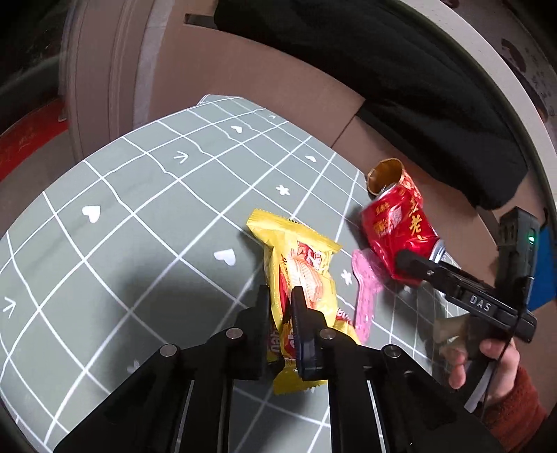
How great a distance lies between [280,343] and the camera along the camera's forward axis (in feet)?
0.335

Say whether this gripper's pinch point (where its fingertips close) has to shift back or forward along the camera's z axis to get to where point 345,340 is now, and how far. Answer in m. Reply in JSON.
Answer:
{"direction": "back", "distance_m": 0.058}

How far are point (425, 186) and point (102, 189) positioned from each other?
442 mm

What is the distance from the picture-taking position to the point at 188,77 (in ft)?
1.161

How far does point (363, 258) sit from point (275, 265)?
0.403ft

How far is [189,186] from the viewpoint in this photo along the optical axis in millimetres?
161

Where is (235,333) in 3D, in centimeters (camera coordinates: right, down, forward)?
(-1.7, 3.9, 7.7)

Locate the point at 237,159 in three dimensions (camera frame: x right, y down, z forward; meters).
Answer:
(-0.042, -0.078, 0.208)

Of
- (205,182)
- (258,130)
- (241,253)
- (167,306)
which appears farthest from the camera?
(258,130)

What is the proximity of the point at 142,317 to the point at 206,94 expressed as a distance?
0.451 meters

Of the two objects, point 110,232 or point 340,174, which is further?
point 340,174

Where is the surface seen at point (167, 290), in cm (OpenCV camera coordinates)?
(-6.7, 3.3, 11.3)

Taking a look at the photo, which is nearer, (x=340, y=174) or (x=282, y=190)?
(x=282, y=190)

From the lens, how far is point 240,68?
0.310 meters

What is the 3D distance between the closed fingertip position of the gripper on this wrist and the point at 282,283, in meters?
0.014

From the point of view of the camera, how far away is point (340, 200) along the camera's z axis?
25.0cm

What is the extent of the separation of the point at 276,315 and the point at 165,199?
0.116 m

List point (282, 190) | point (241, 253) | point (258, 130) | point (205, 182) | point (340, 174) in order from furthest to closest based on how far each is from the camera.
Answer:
point (340, 174), point (258, 130), point (282, 190), point (205, 182), point (241, 253)

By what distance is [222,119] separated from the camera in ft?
0.792

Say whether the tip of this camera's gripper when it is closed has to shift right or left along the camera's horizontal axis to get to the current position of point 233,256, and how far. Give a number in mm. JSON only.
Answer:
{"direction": "left", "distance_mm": 32}

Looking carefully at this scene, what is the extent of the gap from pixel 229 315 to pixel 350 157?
332 mm

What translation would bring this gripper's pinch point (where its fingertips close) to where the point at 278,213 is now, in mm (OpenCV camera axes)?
(0, -54, 60)

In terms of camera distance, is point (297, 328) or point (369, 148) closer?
point (297, 328)

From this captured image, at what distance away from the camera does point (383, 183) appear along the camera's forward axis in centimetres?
30.3

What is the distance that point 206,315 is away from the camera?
11.7cm

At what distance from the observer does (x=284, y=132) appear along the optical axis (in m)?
0.291

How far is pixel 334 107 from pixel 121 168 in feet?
1.046
